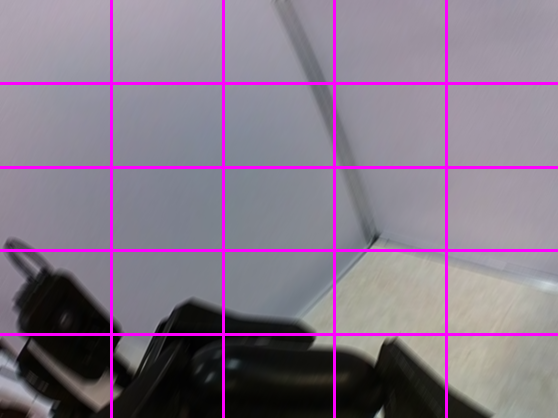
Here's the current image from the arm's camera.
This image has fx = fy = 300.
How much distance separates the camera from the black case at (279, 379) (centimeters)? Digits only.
7.4
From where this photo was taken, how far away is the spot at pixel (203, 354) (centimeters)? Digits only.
8.0
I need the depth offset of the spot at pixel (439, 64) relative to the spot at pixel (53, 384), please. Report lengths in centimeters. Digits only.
29.5
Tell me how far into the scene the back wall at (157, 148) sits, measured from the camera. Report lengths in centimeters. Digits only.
50.9
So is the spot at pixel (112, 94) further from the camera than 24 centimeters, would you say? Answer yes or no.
Yes.
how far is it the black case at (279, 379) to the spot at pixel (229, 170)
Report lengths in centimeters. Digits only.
55.2
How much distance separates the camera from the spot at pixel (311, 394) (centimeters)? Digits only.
7.2
